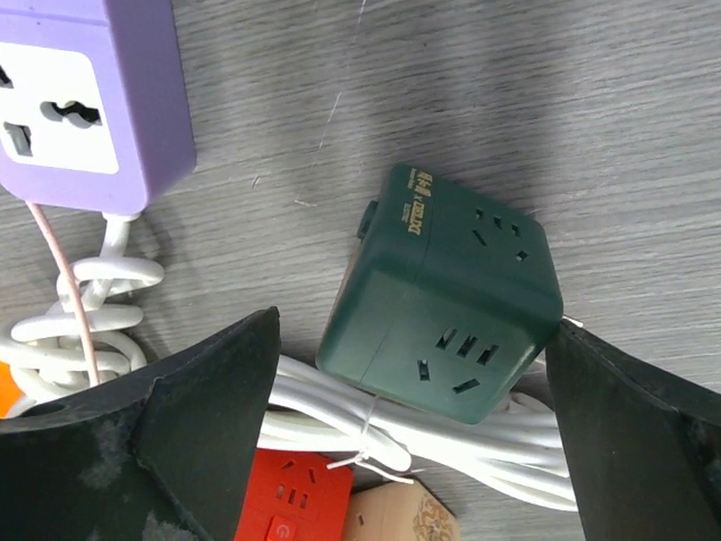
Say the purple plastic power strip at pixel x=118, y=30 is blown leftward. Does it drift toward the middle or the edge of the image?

The edge.

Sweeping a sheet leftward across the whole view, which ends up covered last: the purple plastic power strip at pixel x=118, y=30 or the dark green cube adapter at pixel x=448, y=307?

The purple plastic power strip.

